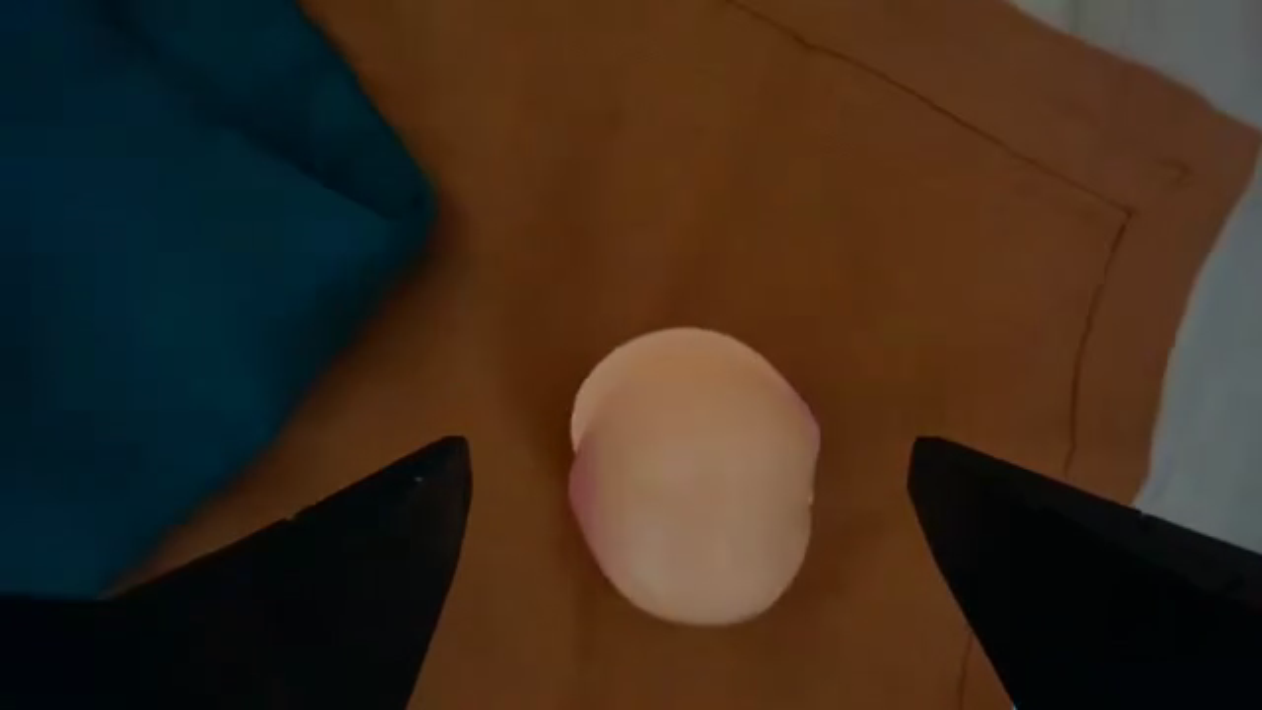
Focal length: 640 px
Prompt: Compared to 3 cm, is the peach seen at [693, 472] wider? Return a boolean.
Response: True

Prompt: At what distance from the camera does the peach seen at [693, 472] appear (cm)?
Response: ~11.6 cm

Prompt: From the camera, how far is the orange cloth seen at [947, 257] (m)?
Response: ~0.153 m

